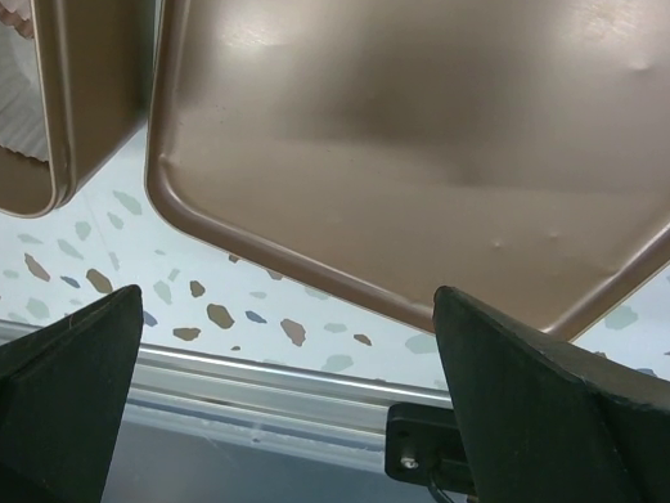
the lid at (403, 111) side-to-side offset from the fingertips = 3.9 centimetres right
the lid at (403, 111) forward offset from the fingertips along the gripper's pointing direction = 6.2 centimetres
